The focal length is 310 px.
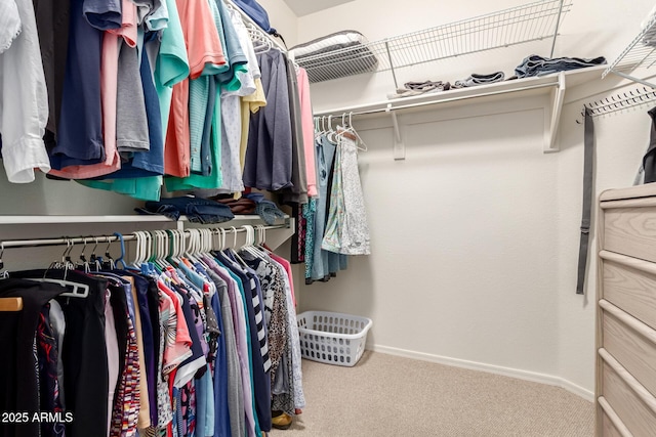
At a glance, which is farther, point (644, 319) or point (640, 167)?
point (640, 167)

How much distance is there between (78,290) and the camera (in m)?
0.73

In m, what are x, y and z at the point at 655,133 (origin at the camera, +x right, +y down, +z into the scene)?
(1.34, -0.35, 1.28)

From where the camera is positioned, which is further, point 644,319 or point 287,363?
point 287,363

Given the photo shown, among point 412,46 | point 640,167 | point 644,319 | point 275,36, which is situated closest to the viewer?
point 644,319

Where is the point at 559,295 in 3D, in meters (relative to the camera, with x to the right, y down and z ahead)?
(1.35, 0.45, 1.83)

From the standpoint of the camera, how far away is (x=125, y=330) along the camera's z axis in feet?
2.55

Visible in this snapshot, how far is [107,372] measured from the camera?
72cm

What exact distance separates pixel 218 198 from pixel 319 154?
0.71 meters

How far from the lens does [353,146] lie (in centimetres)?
210

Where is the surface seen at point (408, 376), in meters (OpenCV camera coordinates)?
(0.50, 0.97, 1.93)

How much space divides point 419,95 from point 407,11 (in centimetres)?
75

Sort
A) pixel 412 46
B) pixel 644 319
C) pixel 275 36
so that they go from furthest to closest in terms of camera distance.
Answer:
pixel 412 46
pixel 275 36
pixel 644 319

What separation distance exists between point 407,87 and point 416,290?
134cm

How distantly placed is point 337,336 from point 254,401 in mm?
864

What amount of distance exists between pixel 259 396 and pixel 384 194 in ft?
4.91

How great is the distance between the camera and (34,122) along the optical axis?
601 mm

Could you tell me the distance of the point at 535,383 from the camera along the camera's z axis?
1851 mm

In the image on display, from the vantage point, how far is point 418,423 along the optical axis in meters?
1.51

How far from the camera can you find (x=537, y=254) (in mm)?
1872

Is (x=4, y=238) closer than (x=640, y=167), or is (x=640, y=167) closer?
(x=4, y=238)

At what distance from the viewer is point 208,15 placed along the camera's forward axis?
38.1 inches

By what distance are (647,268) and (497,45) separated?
64.5 inches
